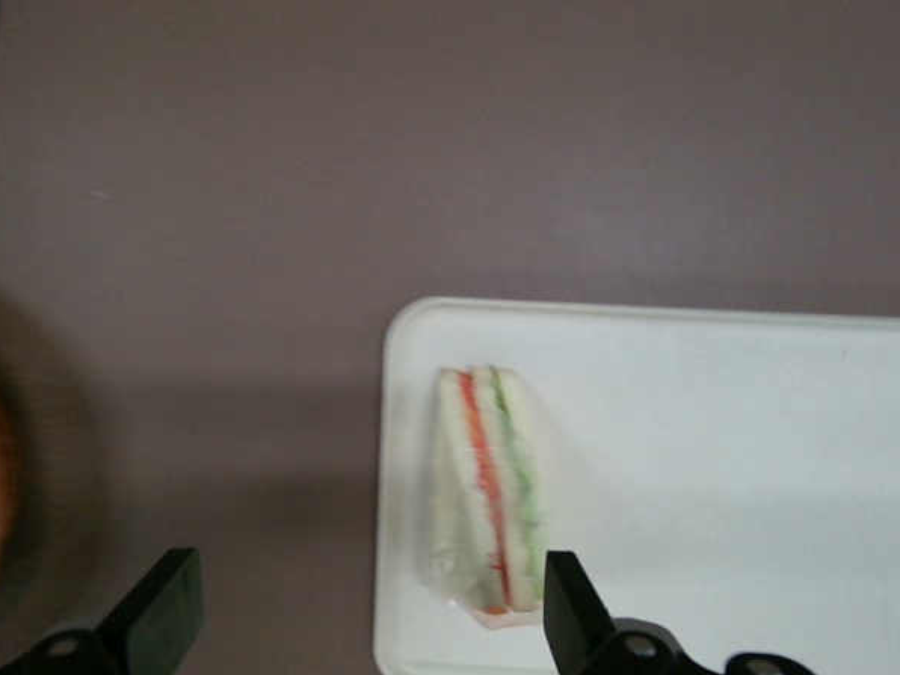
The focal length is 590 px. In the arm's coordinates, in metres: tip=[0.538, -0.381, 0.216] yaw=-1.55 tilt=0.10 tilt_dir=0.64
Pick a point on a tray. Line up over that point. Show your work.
Tray: pixel (721, 452)
Where the gripper would land: (419, 423)
Error right in the image ≈ 0.190 m
Error up in the image ≈ -0.019 m
Image right, in the arm's axes = (cos(yaw), sin(yaw)) = (cos(-1.55), sin(-1.55)) = (0.021, -1.000)
Image up, in the arm's axes = (-sin(yaw), cos(yaw)) = (1.000, 0.021)
Move = error right * image right + error up * image up = 0.190 * (0.021, -1.000) + (-0.019) * (1.000, 0.021) = (-0.015, -0.190) m
Target = tip + move = (0.538, -0.381) + (-0.015, -0.190) = (0.523, -0.571) m
Length of the move = sqrt((-0.015)^2 + (-0.190)^2) = 0.191 m
Already lined up (within 0.02 m)? 0.191 >= 0.02, so no
